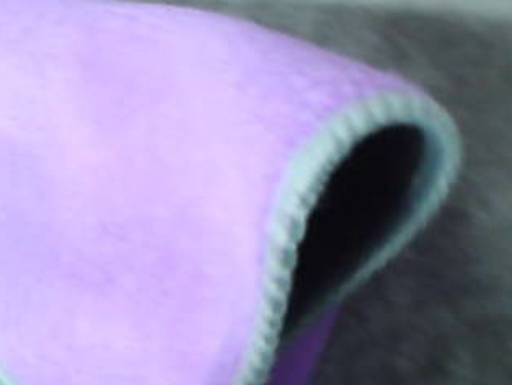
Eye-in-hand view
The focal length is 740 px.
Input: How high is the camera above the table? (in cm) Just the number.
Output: 10.6
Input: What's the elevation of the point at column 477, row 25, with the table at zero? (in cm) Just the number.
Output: 0.0
